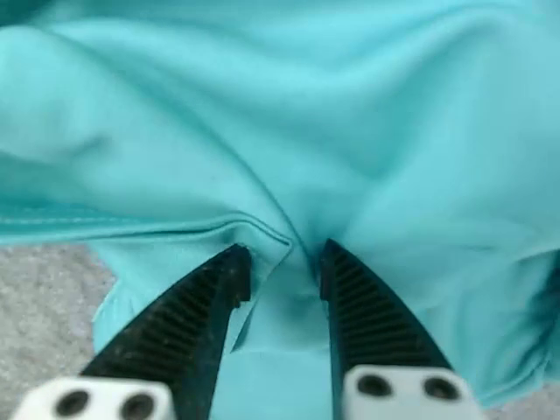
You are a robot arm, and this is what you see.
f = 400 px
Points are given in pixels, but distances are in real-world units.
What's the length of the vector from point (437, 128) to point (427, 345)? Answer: 5.5 centimeters
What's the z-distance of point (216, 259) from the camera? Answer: 11.6 centimeters
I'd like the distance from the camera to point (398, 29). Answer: 9.7 centimeters
